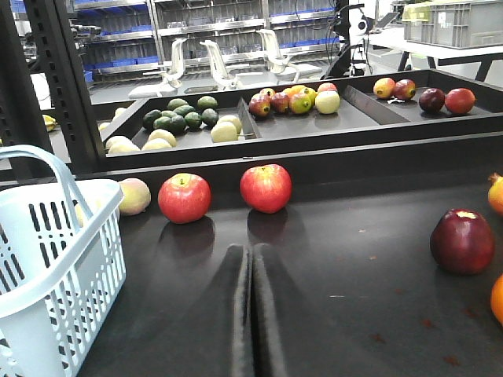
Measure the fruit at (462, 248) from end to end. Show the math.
Physical span ≈ 8.4 cm
Edges: (462, 209), (462, 274)
Span in pixels = 274 - 209 = 65 px
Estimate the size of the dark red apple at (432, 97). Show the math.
Physical span ≈ 7.4 cm
Edges: (432, 88), (432, 112)
Span in pixels = 112 - 88 = 24 px
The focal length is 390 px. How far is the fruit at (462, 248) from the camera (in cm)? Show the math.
Distance from the camera = focal length × physical span / span in pixels = 390 × 8.4 / 65 = 50.4 cm
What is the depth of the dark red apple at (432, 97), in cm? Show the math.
Distance from the camera = focal length × physical span / span in pixels = 390 × 7.4 / 24 = 120.2 cm
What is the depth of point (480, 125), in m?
0.911
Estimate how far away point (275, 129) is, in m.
1.241
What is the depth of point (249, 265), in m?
0.109
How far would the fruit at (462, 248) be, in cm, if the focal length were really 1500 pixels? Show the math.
Distance from the camera = focal length × physical span / span in pixels = 1500 × 8.4 / 65 = 193.8 cm
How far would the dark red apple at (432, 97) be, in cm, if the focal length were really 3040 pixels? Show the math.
Distance from the camera = focal length × physical span / span in pixels = 3040 × 7.4 / 24 = 937.3 cm
